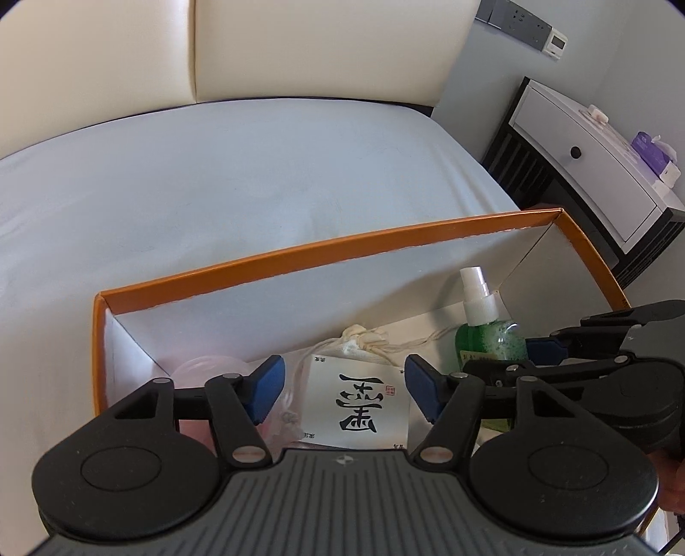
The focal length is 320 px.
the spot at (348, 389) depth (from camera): 19.0 cm
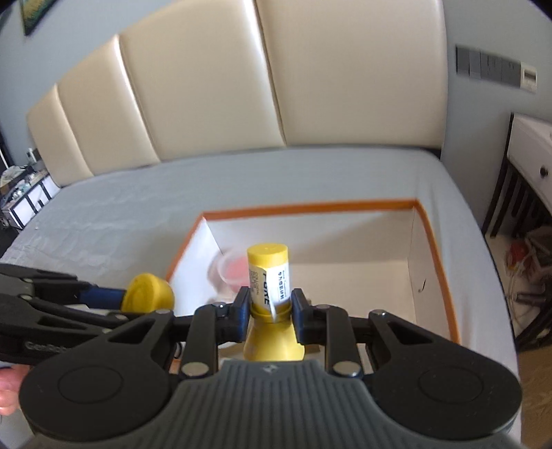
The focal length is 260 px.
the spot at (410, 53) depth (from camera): 44.0 cm
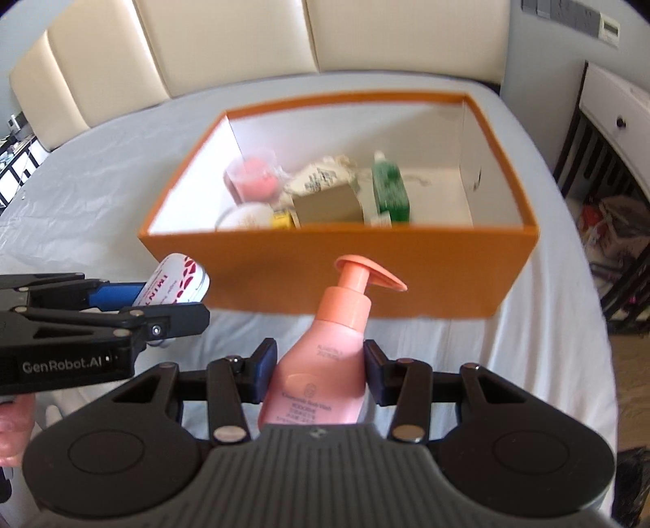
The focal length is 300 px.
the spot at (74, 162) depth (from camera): 70.4 cm
